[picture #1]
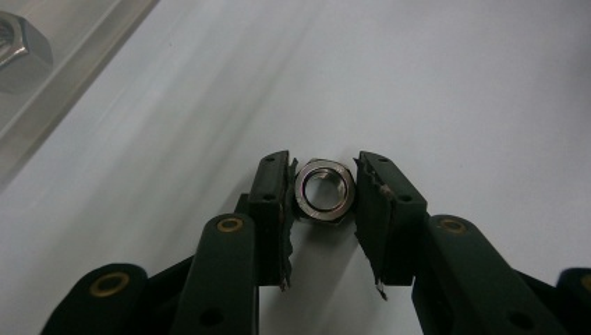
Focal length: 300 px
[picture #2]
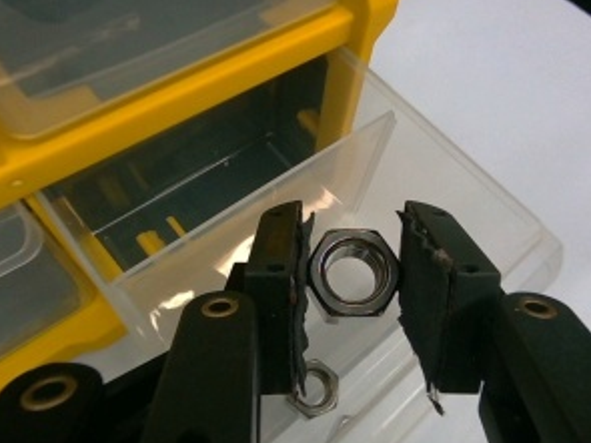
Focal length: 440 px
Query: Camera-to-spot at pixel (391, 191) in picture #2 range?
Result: 18.8 centimeters.
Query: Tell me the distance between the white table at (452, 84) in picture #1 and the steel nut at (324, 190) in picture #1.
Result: 7.6 centimeters.
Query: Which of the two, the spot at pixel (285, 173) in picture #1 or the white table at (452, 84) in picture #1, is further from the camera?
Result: The white table at (452, 84) in picture #1.
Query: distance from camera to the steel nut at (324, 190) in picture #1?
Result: 10.0 centimeters.
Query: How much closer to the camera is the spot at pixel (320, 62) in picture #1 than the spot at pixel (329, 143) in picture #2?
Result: 8.0 centimeters.
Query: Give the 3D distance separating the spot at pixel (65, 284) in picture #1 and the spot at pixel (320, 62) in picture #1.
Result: 12.4 centimeters.
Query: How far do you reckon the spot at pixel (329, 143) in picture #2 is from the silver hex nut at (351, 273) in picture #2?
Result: 7.1 centimeters.
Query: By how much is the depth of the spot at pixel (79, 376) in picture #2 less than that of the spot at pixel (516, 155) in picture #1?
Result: 5.7 centimeters.
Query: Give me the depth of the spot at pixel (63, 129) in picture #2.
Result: 11.8 centimeters.
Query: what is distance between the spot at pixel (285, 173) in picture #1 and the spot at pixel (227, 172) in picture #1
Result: 3.3 centimeters.
